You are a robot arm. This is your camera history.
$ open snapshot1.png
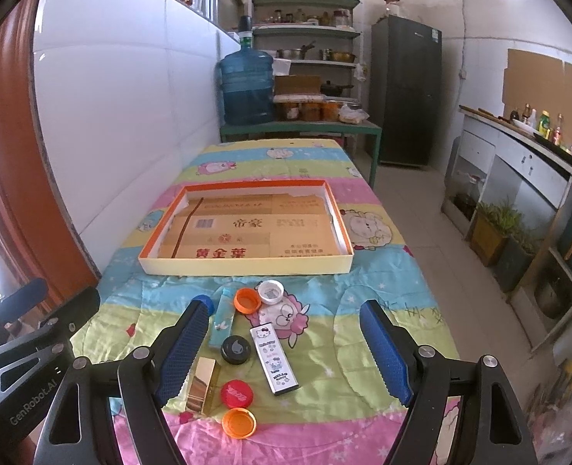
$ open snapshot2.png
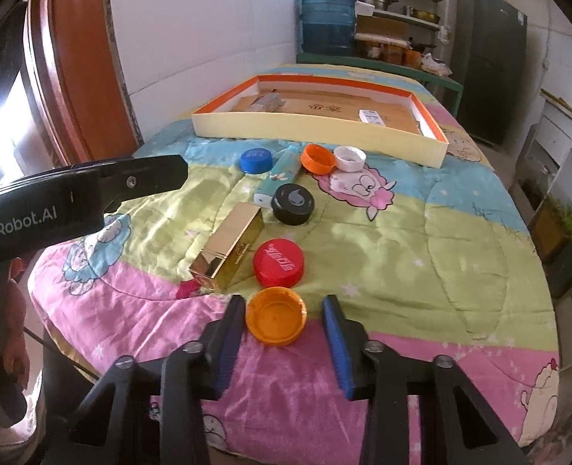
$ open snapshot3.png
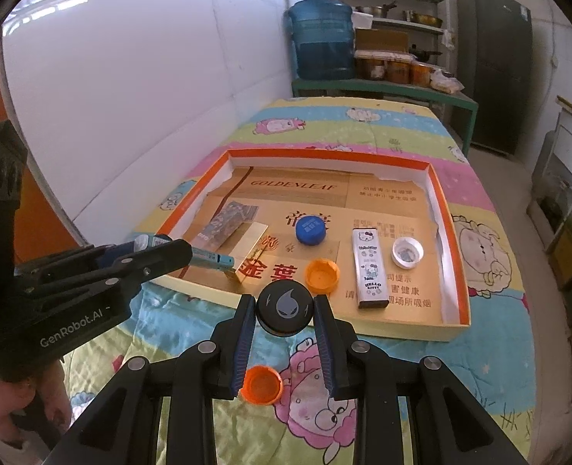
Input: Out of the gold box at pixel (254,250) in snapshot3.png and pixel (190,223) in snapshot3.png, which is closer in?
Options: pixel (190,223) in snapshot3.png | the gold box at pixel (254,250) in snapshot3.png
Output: the gold box at pixel (254,250) in snapshot3.png
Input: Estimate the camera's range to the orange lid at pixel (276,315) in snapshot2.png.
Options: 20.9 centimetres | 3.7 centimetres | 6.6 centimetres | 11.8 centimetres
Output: 11.8 centimetres
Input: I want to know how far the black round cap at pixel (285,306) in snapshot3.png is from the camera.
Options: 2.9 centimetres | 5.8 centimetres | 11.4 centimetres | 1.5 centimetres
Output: 11.4 centimetres
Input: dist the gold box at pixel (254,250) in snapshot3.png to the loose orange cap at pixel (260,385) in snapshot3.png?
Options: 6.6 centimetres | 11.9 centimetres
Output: 11.9 centimetres
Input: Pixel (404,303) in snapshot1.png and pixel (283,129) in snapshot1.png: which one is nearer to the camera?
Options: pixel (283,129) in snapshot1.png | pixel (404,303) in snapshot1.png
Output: pixel (404,303) in snapshot1.png
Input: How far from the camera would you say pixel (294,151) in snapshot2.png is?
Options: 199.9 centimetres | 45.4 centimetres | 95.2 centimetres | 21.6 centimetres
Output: 21.6 centimetres
